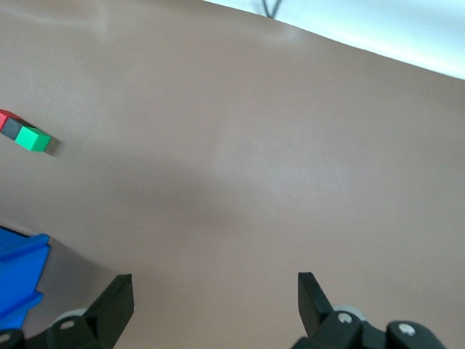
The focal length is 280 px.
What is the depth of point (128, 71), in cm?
55.1
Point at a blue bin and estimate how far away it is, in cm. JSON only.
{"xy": [23, 254], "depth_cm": 48.8}
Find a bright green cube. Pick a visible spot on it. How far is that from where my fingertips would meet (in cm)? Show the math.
Where the fingertips would meet: pixel (215, 278), depth ≈ 16.4 cm
Bright green cube: pixel (31, 138), depth ≈ 52.0 cm
Forward = object depth − fingertip depth = 52.0 − 16.4 = 35.6 cm
Right of the fingertips ≈ -36.8 cm
Down from the fingertips ≈ -12.9 cm
Total distance = √(forward² + right² + down²) = √(35.6² + (-36.8)² + (-12.9)²) = 52.8 cm
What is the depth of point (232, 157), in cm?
54.8
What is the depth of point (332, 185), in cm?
54.2
